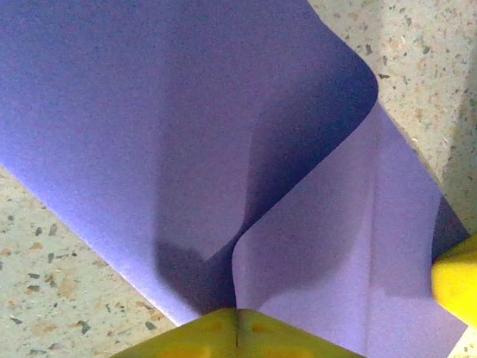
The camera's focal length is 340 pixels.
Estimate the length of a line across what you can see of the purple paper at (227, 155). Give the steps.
True span: about 9.6 cm
Edge pixels: (120, 272), (337, 37)
Span in the image = sqrt((337 - 120)^2 + (272 - 37)^2) = 320 px
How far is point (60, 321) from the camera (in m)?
0.086
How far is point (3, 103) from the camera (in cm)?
7.9
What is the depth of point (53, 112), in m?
0.082
